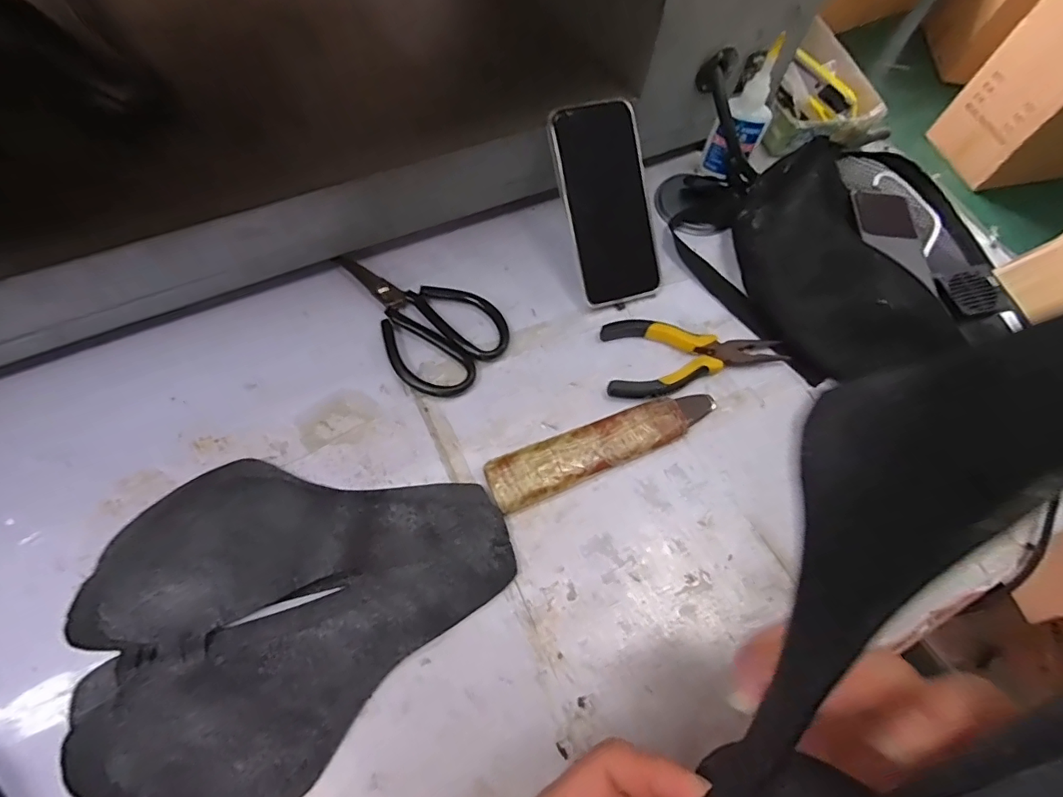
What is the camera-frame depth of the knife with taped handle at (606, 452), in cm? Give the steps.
Edge pixels: (488, 492), (714, 402)
Physical size parallel to the image plane ≈ 18.7 cm
Apparent size = √((714 - 488)² + (492 - 402)²) = 243 px
Focal length ≈ 490 px
Distance = focal length × physical size / apparent size = 490 × 18.7 / 243 = 37.7 cm
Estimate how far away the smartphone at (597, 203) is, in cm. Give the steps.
Edge pixels: (588, 102), (624, 301)
Physical size parallel to the image plane ≈ 17.5 cm
Apparent size = √((624 - 588)² + (301 - 102)²) = 202 px
Distance = focal length × physical size / apparent size = 490 × 17.5 / 202 = 42.5 cm
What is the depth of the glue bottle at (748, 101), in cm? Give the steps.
Edge pixels: (784, 33), (701, 171)
Physical size parallel to the image plane ≈ 15.1 cm
Apparent size = √((784 - 701)² + (171 - 33)²) = 161 px
Distance = focal length × physical size / apparent size = 490 × 15.1 / 161 = 46.0 cm
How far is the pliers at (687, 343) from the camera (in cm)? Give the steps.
Edge pixels: (608, 384), (790, 360)
Physical size parallel to the image plane ≈ 15.5 cm
Apparent size = √((790 - 608)² + (384 - 360)²) = 184 px
Distance = focal length × physical size / apparent size = 490 × 15.5 / 184 = 41.3 cm
